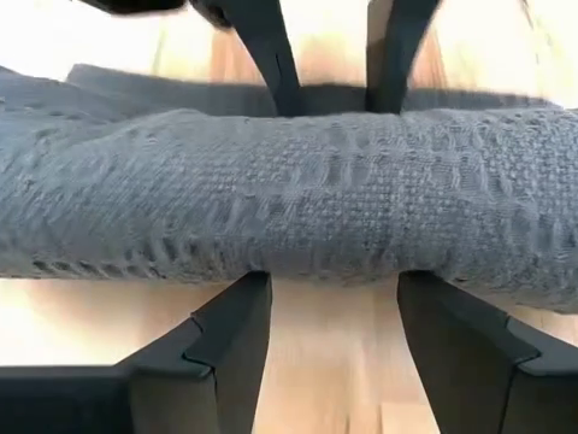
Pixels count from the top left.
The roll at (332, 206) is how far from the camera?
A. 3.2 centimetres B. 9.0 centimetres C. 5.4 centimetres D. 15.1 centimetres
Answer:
B
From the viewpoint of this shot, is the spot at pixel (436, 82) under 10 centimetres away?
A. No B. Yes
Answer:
A
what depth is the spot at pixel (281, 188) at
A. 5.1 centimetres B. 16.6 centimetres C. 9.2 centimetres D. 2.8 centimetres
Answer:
C
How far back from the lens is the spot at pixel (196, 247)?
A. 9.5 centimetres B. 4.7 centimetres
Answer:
A
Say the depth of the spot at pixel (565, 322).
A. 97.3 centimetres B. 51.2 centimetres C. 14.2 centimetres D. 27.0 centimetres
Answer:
C
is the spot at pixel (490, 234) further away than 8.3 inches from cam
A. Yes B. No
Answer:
B
